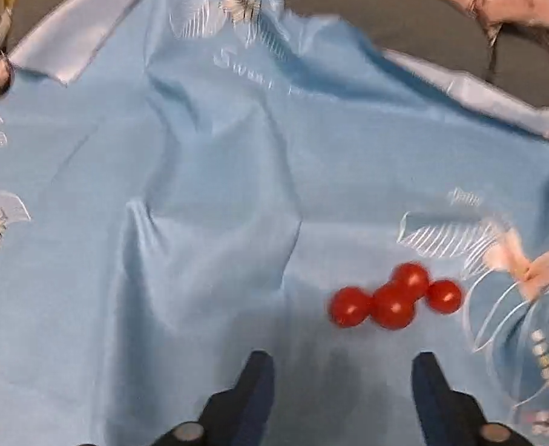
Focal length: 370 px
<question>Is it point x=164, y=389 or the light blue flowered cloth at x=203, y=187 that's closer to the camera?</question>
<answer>point x=164, y=389</answer>
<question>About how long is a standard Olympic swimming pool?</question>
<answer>An Olympic swimming pool is 50 metres long.</answer>
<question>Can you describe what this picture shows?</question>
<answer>Four small, round, shiny red objects that look like cherry tomatoes sit close together on a wrinkled light blue cloth with a floral pattern, with two dark gripper fingers at the bottom edge.</answer>
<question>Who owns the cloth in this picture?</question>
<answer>Can't tell from the photo.</answer>
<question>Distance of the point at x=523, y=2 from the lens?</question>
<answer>approx. 42.3 centimetres</answer>
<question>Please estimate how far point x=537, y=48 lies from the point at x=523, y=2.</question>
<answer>approx. 9.6 centimetres</answer>
